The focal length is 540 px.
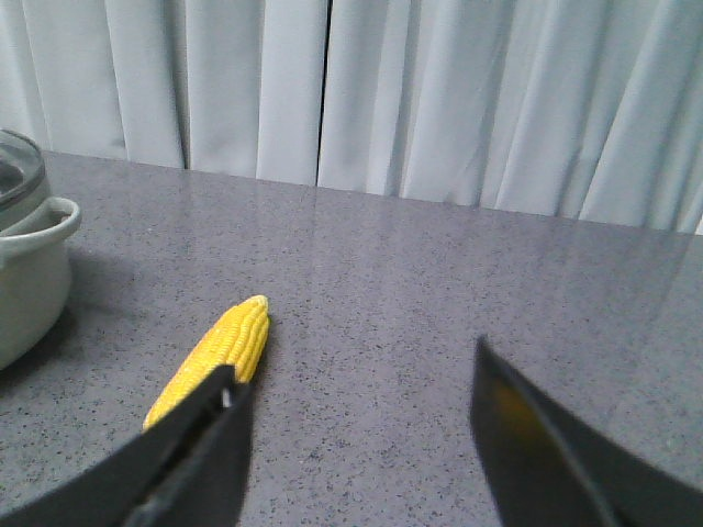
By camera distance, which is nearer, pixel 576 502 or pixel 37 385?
pixel 576 502

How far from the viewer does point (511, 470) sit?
7.2cm

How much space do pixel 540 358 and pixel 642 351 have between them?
10.9 cm

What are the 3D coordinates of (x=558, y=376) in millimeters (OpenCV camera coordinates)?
(185, 110, 479)

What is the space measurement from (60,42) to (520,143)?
63.9 centimetres

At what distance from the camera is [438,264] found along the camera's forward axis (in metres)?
0.64

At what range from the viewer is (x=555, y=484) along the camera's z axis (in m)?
0.07

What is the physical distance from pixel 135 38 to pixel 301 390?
54.4cm

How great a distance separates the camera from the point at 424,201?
802 mm

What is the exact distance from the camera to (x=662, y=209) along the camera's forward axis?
77.9 centimetres

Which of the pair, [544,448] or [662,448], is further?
[662,448]

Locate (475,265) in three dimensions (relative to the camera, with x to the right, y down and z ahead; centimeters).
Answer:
(15.1, 1.7, 64.4)

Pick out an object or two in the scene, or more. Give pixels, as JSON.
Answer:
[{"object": "corn", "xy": [214, 358]}]

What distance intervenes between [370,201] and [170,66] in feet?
1.09

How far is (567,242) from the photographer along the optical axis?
729 mm

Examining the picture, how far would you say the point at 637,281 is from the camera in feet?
2.13

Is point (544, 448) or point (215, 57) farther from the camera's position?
point (215, 57)

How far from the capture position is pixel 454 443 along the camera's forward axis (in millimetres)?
88
